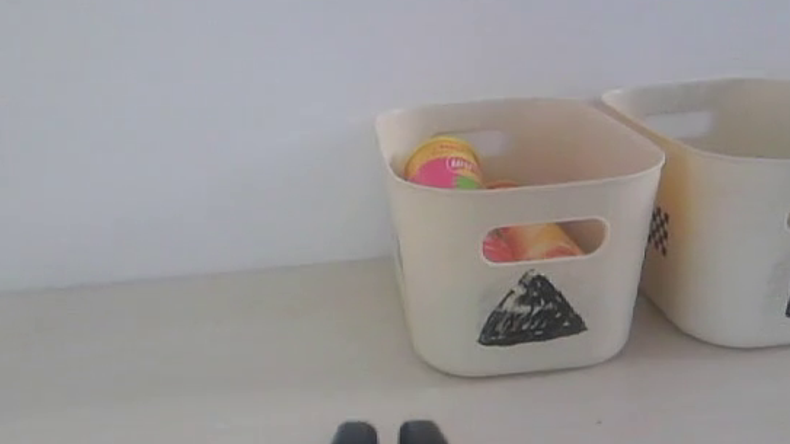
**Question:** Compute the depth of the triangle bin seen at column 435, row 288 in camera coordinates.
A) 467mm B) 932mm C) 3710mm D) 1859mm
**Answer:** A) 467mm

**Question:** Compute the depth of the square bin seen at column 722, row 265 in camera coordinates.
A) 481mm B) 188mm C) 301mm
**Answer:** A) 481mm

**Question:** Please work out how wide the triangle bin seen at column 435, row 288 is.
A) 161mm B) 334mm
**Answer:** A) 161mm

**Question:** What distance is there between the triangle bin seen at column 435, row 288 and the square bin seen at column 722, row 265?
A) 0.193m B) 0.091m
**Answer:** A) 0.193m

